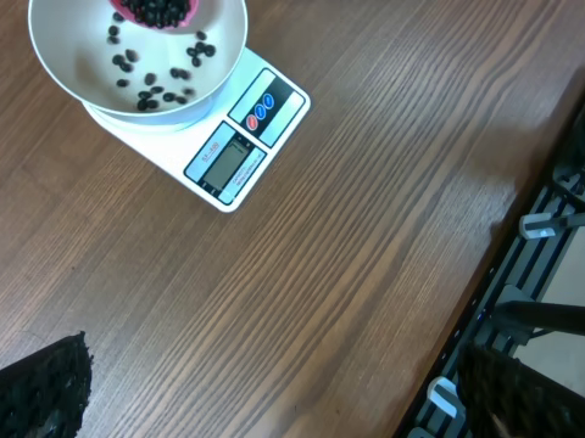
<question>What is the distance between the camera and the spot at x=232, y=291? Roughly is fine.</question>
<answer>39 cm</answer>
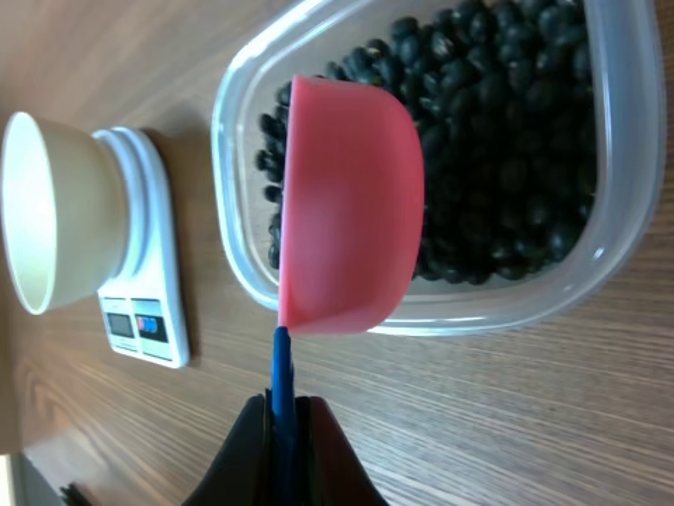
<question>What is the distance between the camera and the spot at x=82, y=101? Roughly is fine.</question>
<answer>52 cm</answer>
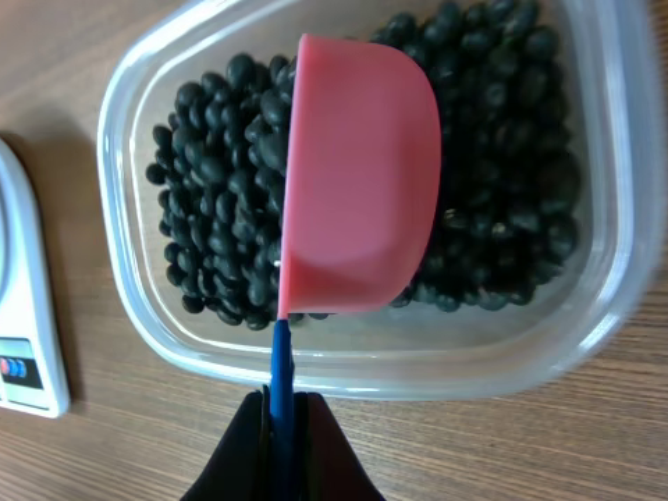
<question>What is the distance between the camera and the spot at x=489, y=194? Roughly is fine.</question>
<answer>14 cm</answer>
